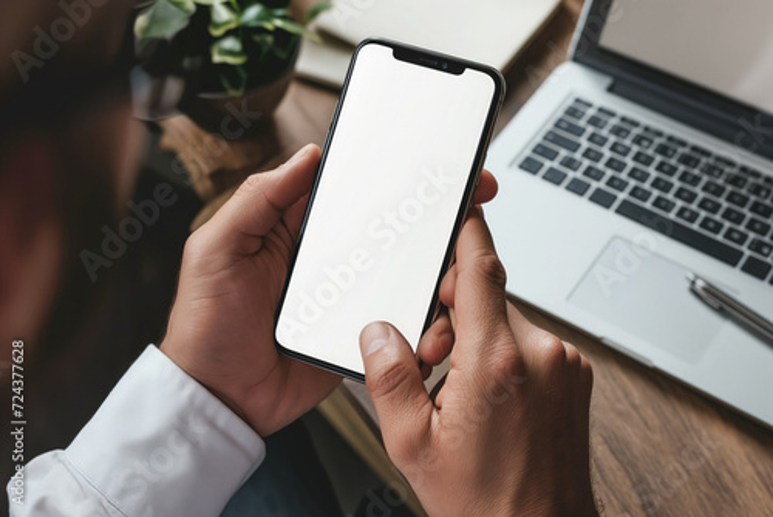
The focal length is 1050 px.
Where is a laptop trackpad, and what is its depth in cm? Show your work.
Location: (648, 299)
Edges: (592, 265), (711, 339)
Size in the image = sqrt((711 - 592)**2 + (339 - 265)**2) = 140 px
Actual size ~ 9.9 cm
Depth = focal length * actual size / size in the image = 1050 * 9.9 / 140 = 74.2 cm
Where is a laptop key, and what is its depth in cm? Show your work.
Location: (681, 232)
Edges: (619, 206), (739, 259)
Size in the image = sqrt((739 - 619)**2 + (259 - 206)**2) = 131 px
Actual size ~ 9.7 cm
Depth = focal length * actual size / size in the image = 1050 * 9.7 / 131 = 77.7 cm
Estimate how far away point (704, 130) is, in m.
0.829
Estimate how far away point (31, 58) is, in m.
0.883
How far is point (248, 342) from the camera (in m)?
0.706
